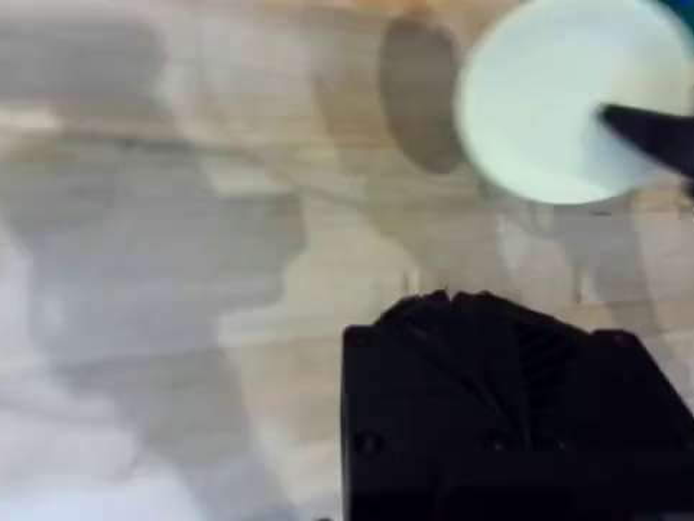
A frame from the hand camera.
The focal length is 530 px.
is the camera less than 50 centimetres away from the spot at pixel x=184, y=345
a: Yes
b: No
a

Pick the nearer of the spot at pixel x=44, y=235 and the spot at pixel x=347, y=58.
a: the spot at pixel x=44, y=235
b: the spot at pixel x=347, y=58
a

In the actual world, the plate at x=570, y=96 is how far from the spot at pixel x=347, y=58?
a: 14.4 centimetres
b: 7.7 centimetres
a

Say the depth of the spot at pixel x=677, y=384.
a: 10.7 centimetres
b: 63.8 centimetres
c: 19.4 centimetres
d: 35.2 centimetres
b

